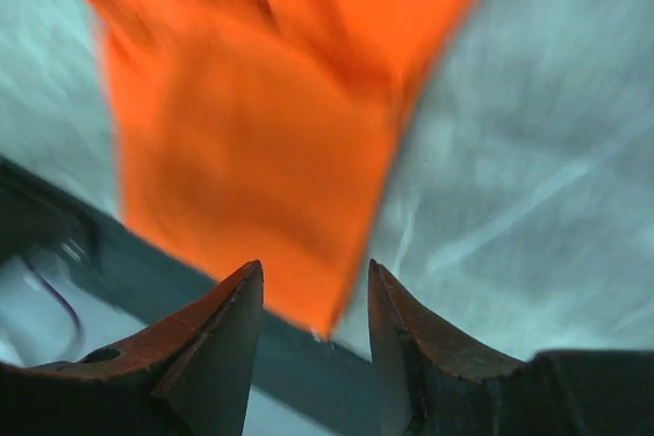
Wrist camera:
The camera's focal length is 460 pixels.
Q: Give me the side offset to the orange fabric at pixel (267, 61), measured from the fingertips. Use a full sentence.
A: The side-to-side move that centers the gripper on the orange fabric at pixel (267, 61) is 2.4 cm left.
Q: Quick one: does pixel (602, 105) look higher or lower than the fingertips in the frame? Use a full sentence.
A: In the frame, pixel (602, 105) appears higher than the fingertips.
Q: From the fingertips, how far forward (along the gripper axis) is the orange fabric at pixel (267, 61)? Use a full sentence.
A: In the gripper's forward direction, the gap from the tips to the orange fabric at pixel (267, 61) measures 10.6 cm.
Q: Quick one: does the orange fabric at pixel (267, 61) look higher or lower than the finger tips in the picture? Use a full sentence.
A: In the picture, the orange fabric at pixel (267, 61) appears higher than the finger tips.
